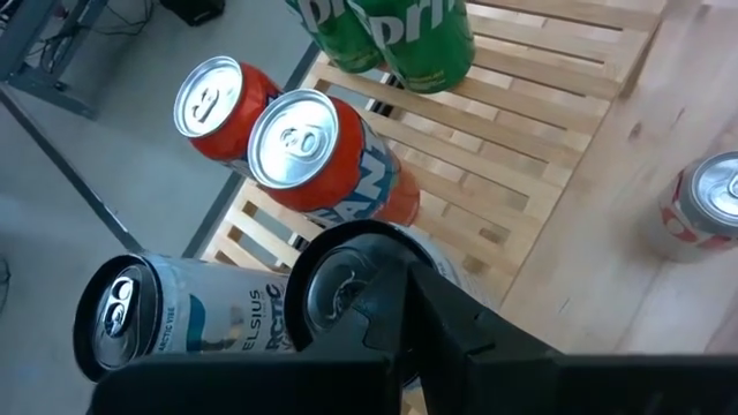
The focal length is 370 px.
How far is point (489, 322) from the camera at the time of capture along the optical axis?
68mm

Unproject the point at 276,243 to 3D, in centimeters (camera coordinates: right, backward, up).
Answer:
(-8.3, -32.3, -2.9)

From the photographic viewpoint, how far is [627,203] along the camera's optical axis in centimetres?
37.2

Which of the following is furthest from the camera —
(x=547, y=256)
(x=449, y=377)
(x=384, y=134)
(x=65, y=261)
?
(x=65, y=261)

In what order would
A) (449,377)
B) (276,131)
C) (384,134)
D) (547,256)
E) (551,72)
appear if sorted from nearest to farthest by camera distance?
(449,377) < (276,131) < (551,72) < (384,134) < (547,256)

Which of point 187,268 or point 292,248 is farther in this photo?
point 292,248

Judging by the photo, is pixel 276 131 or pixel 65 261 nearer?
pixel 276 131

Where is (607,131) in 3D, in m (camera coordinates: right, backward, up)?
(0.251, -0.396, 0.084)

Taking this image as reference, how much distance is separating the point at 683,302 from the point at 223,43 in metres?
2.25

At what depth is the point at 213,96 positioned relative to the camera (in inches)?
8.64

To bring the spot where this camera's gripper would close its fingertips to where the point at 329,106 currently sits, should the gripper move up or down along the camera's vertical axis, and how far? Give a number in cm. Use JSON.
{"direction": "up", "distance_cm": 7.0}

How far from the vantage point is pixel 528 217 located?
0.25 m

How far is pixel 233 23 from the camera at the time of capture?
6.668ft

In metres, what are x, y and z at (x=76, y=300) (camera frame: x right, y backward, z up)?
(-1.604, -2.004, -0.486)

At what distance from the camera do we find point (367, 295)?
0.08 m

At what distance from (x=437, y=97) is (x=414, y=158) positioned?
55 millimetres

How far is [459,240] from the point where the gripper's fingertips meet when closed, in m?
0.16

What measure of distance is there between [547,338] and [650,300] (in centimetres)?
9.9

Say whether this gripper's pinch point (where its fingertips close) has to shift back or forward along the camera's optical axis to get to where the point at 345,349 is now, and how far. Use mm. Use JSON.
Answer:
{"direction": "back", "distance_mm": 51}

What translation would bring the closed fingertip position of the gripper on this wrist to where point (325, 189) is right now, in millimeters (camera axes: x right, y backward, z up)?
(-33, -73, 29)

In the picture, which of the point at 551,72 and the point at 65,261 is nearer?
the point at 551,72

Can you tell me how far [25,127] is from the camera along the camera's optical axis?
2717mm

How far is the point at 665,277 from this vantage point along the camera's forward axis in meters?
0.34

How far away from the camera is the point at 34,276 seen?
2221mm

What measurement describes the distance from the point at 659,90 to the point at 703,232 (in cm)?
20.2

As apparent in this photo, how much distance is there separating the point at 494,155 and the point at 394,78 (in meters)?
0.12

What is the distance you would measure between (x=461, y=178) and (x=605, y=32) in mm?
143
